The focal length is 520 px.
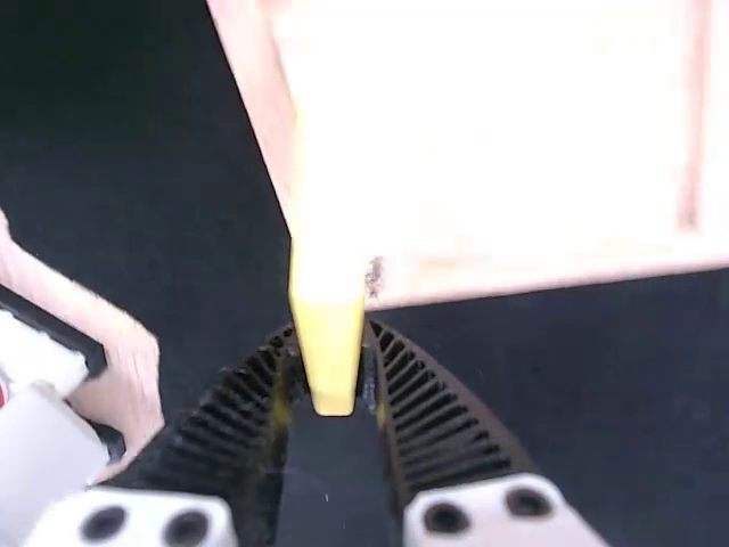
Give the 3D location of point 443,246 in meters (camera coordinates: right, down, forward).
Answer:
(0.027, -0.006, 0.165)

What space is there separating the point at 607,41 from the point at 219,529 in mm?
137

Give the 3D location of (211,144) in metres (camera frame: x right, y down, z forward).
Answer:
(-0.045, -0.037, 0.158)

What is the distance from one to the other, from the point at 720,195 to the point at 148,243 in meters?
0.177

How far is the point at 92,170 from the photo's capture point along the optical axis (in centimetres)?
16.7

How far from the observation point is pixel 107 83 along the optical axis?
0.500 feet

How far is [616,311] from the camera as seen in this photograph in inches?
6.72

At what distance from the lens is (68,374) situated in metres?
0.207

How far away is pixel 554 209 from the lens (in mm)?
155

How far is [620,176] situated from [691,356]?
0.247ft

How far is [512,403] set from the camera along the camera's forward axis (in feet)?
0.643

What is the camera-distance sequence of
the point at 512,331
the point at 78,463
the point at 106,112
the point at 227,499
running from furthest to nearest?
1. the point at 78,463
2. the point at 512,331
3. the point at 106,112
4. the point at 227,499

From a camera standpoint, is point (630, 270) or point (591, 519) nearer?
point (630, 270)

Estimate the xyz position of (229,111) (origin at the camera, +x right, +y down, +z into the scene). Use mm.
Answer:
(-38, -45, 152)

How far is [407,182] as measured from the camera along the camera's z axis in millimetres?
155

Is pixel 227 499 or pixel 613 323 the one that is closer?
pixel 227 499

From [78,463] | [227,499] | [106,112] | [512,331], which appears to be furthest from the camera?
[78,463]

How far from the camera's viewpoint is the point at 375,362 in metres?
0.116

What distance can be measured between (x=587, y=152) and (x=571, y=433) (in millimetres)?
113

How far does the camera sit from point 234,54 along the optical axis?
137 millimetres

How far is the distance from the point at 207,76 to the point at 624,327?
0.153 metres

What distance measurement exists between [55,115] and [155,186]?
35 millimetres

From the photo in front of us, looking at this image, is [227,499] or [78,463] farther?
[78,463]
